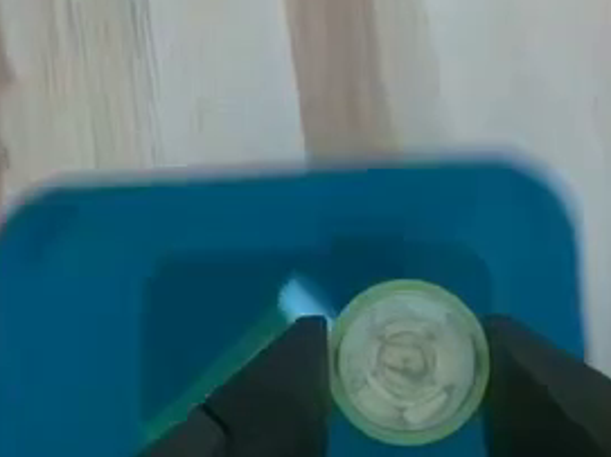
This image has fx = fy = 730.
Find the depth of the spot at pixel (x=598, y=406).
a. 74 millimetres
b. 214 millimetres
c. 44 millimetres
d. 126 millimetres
a
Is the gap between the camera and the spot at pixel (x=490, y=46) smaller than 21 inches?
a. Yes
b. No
a
